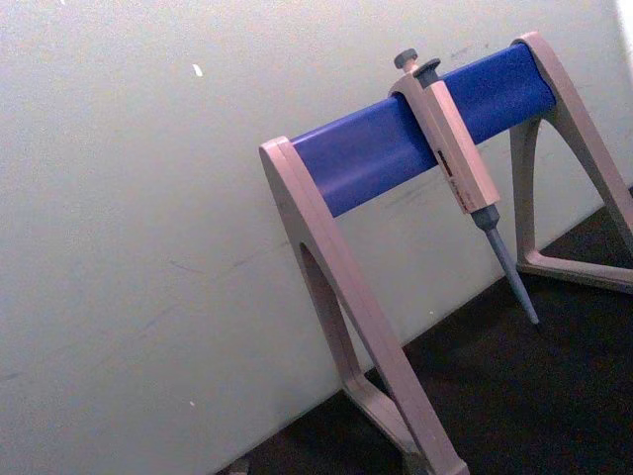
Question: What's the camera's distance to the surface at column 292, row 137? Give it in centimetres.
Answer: about 37.1 cm

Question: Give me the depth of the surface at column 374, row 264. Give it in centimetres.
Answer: about 41.6 cm

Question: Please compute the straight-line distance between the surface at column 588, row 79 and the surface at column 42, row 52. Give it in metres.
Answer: about 0.573 m

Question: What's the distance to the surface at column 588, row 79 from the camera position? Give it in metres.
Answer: about 0.471 m

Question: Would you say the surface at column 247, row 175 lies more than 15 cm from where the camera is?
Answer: yes

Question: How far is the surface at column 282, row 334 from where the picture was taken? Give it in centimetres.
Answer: about 40.4 cm

